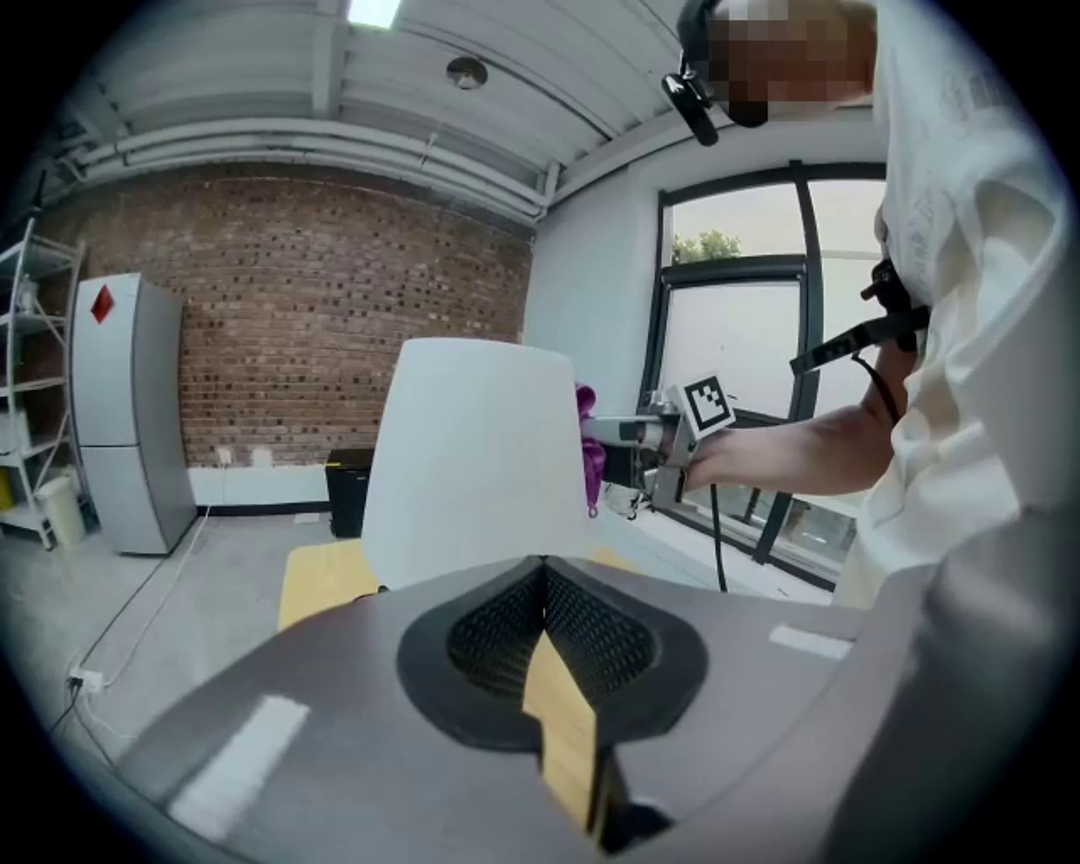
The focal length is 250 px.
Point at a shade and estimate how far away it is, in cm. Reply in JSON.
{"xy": [478, 478], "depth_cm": 15.2}
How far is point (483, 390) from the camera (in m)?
0.155
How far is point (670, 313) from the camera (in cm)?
144.2
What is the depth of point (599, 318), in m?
1.554
